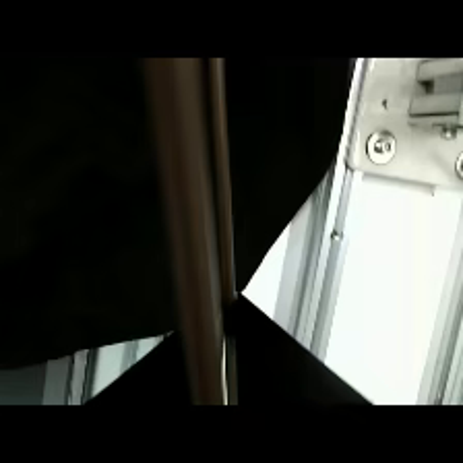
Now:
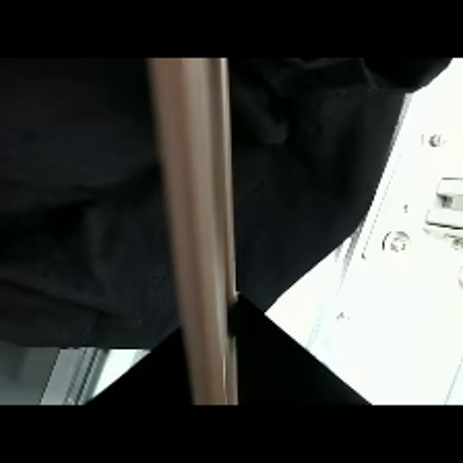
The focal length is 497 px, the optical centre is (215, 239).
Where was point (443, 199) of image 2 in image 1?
[425, 85]
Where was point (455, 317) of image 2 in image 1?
[458, 211]
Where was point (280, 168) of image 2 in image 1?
[235, 86]
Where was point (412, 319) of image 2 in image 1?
[411, 222]
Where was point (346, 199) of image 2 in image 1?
[316, 107]
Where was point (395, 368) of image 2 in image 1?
[402, 276]
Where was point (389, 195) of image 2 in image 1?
[364, 93]
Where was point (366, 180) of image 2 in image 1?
[336, 81]
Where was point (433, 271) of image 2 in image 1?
[426, 167]
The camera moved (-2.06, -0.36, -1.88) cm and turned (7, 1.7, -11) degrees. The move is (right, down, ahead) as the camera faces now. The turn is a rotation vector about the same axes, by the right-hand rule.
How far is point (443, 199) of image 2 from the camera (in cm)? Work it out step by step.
Same point in image 1: (425, 85)
Lens distortion: small
Without the rotation = (425, 85) rotated by (-7, -1.7, 11) degrees = (422, 190)
Parallax in x = 422 − 443 = -21 px
Pixels from centre = 422 − 215 = 207 px
Depth = (focal length × move right − pixels from centre × move ahead) ÷ parallax = (497 × (-2.06) − 207 × (-1.88)) ÷ (-21) = (-1023.82 − (-389.16)) ÷ (-21) = -634.66 ÷ (-21) = 30.2 cm
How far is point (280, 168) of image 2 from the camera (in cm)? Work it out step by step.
Same point in image 1: (235, 86)
Lens distortion: small
Without the rotation = (235, 86) rotated by (-7, -1.7, 11) degrees = (242, 155)
Parallax in x = 242 − 280 = -38 px
Pixels from centre = 242 − 215 = 27 px
Depth = (focal length × move right − pixels from centre × move ahead) ÷ parallax = (497 × (-2.06) − 27 × (-1.88)) ÷ (-38) = (-1023.82 − (-50.76)) ÷ (-38) = -973.06 ÷ (-38) = 25.6 cm
